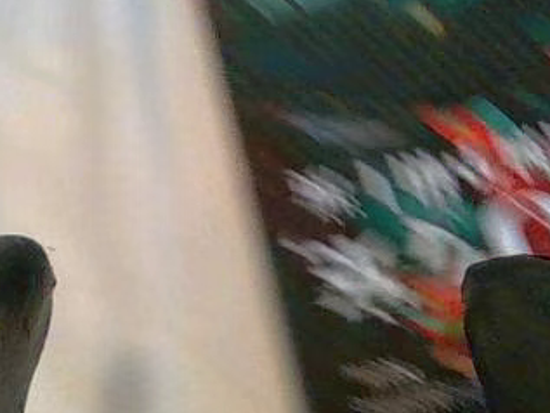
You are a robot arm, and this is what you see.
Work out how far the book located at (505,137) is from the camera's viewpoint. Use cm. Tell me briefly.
The z-distance from the camera to the book located at (505,137) is 15.2cm.
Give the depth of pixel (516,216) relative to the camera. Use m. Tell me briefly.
Looking through the camera, pixel (516,216) is about 0.143m away.
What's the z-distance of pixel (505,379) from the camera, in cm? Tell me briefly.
The range from the camera to pixel (505,379) is 9.2cm.
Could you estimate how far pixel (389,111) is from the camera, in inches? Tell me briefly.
The range from the camera to pixel (389,111) is 6.3in.
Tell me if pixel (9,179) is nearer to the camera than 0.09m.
Nope.
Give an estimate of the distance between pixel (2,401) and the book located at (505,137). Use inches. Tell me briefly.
The real-world distance between pixel (2,401) and the book located at (505,137) is approximately 4.5in.
